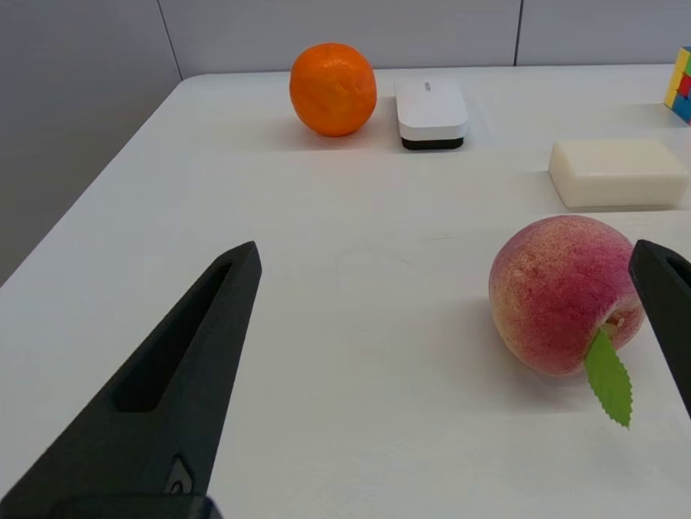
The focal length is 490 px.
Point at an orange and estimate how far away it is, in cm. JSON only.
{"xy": [331, 80], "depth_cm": 40.6}
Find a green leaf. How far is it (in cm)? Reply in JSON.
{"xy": [609, 378], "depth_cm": 19.7}
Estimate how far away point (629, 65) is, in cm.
59.1
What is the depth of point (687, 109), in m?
0.464
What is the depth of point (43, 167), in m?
0.664
